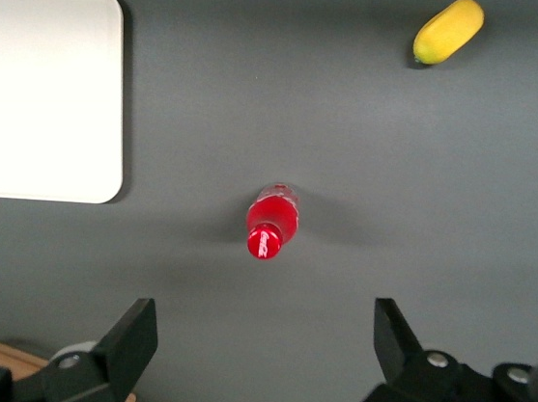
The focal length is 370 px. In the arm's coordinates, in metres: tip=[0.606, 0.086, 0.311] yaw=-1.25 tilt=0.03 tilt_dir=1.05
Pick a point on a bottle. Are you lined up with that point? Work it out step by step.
Bottle: pixel (272, 218)
Going straight down, the gripper lands at: (279, 216)
Gap right in the picture ≈ -0.006 m
Gap up in the picture ≈ -0.001 m
Picture right, in the arm's axes = (cos(yaw), sin(yaw)) = (cos(-1.25), sin(-1.25)) = (0.315, -0.949)
Picture up, in the arm's axes = (-sin(yaw), cos(yaw)) = (0.949, 0.315)
Move = gap right * picture right + gap up * picture up = -0.006 * (0.315, -0.949) + (-0.001) * (0.949, 0.315) = (-0.003, 0.005) m
Target = tip + move = (0.606, 0.086) + (-0.003, 0.005) = (0.603, 0.091) m
Length of the move = sqrt((-0.003)^2 + 0.005^2) = 0.006 m
Lined up (within 0.02 m)? 0.006 < 0.02, so yes
